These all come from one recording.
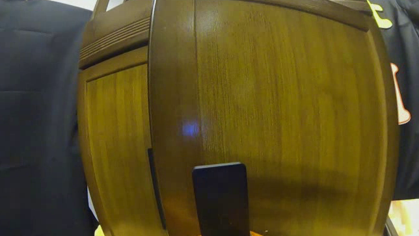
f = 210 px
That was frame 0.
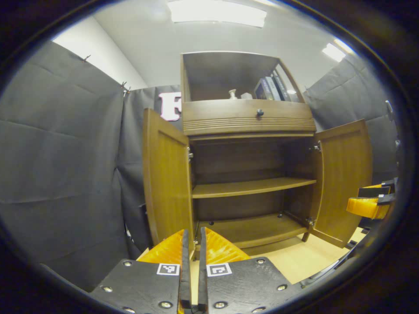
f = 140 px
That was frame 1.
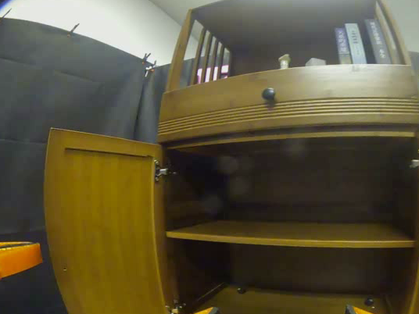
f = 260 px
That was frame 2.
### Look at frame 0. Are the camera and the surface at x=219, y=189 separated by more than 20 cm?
No

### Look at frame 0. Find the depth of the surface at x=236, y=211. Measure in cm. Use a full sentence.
The surface at x=236, y=211 appears at a camera distance of 11.0 cm.

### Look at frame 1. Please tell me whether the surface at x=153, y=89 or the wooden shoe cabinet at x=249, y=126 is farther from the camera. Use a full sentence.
Comparing the wooden shoe cabinet at x=249, y=126 and the surface at x=153, y=89, the more distant object is the surface at x=153, y=89.

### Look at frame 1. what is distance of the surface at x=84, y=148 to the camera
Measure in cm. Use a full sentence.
The depth at the surface at x=84, y=148 is 60.0 cm.

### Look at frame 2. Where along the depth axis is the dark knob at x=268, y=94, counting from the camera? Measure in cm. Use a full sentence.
The dark knob at x=268, y=94 lies at roughly 45.4 cm from the camera.

